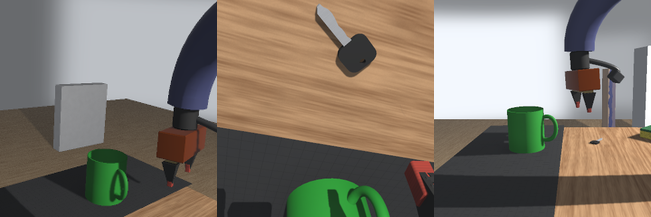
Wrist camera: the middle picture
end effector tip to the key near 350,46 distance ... 0.090 metres
